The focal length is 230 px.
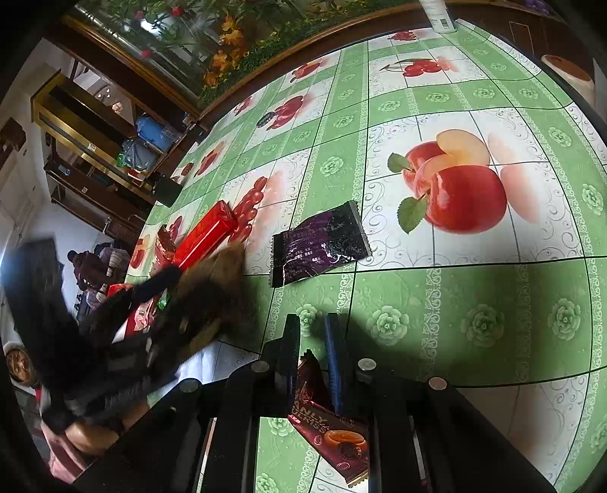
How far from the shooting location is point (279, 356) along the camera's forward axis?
0.09 m

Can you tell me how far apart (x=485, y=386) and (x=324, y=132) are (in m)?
0.25

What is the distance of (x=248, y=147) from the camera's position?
31.0cm

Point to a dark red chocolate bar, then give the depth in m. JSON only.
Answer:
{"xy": [326, 429], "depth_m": 0.083}

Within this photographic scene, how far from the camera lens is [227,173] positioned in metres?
0.31

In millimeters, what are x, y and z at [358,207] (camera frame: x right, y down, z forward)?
(33, -36, 151)

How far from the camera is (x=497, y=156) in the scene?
10.4cm

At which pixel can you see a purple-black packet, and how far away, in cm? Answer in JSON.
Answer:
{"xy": [323, 243], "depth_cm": 14.1}

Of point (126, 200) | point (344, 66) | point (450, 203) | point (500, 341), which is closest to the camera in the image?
point (500, 341)

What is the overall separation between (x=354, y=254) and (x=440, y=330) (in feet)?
0.21

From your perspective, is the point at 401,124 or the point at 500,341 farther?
the point at 401,124

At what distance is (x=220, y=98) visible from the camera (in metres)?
1.05

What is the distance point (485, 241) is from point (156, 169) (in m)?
2.01

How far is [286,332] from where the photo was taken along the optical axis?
0.342 feet

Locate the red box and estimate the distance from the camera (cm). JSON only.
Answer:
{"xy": [207, 237], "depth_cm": 22.4}

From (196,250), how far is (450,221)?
23.1cm

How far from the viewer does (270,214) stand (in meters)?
0.20

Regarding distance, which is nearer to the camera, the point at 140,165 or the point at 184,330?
the point at 184,330

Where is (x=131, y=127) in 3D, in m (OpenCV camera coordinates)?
(-1.618, -1.217, 1.388)

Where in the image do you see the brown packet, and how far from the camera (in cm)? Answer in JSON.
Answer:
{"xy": [213, 284], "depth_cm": 14.4}

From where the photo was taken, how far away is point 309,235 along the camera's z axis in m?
0.15
